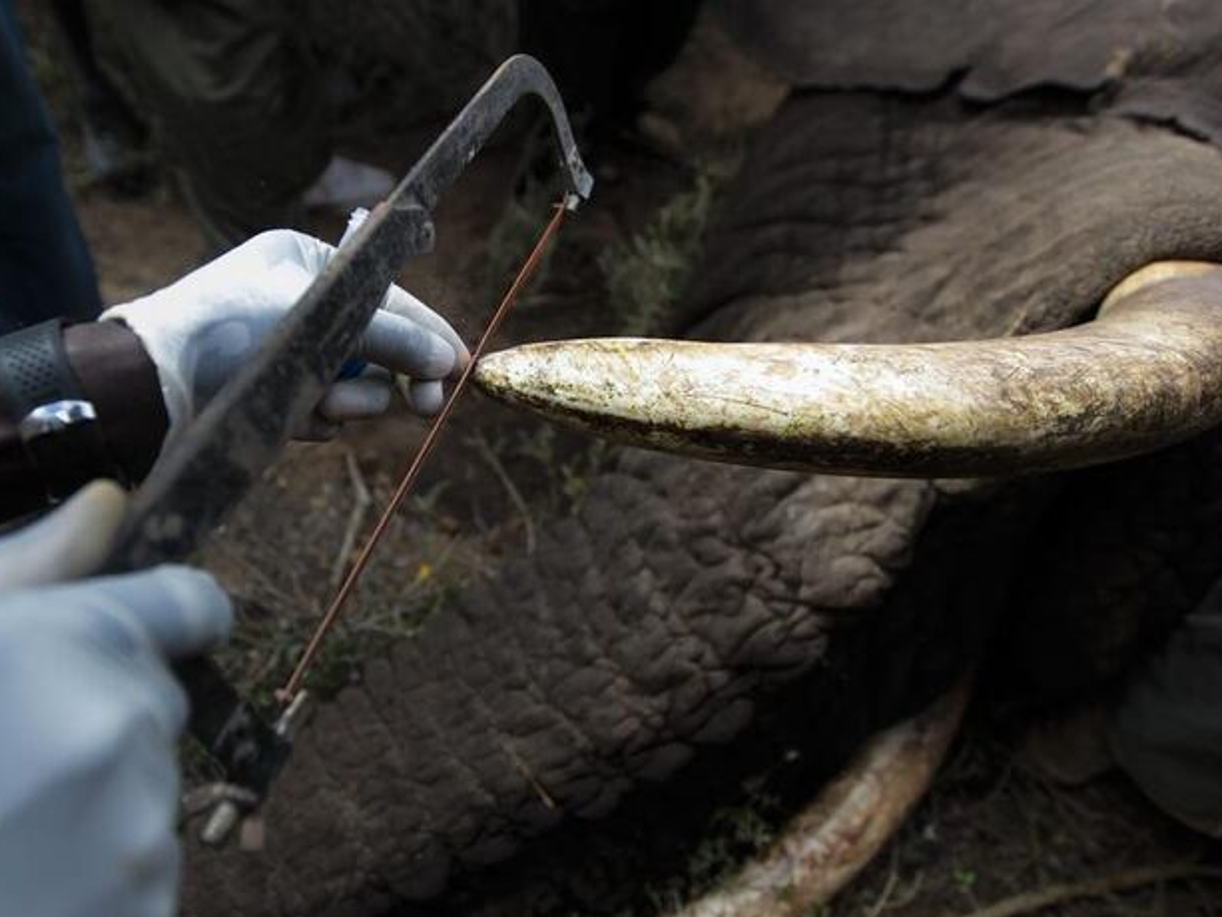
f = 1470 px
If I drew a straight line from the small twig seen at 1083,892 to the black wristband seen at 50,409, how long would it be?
69.7 cm
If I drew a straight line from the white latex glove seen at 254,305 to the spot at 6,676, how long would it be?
29.6 cm
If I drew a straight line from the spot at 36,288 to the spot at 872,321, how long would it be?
67.6 cm
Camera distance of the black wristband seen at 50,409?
59.3 cm
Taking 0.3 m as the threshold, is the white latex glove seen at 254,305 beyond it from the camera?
Yes
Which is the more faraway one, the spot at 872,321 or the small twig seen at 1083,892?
The small twig seen at 1083,892
